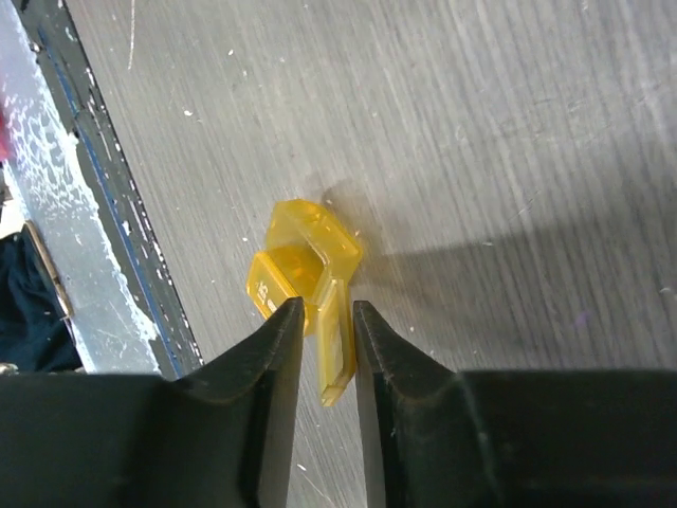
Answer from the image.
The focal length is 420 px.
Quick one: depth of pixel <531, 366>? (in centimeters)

13.4 cm

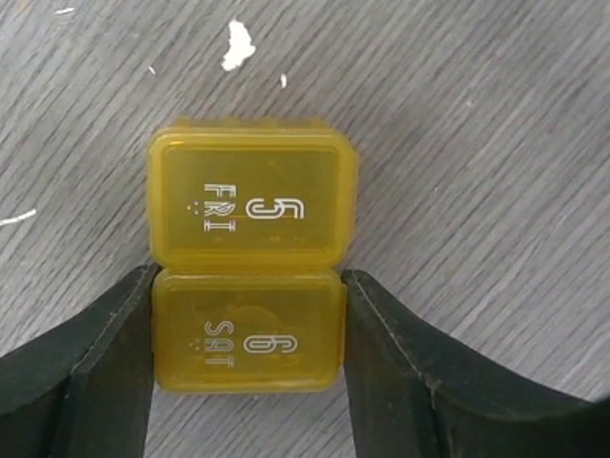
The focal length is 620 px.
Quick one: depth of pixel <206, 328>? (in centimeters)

12.6 cm

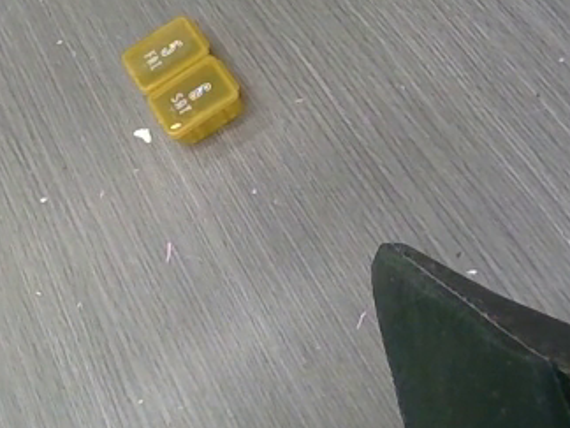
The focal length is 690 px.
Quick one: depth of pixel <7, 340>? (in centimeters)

33.1 cm

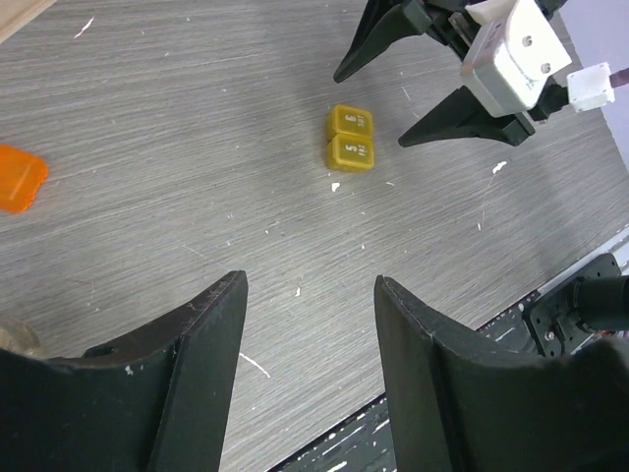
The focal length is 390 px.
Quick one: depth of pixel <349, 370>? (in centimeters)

33.5 cm

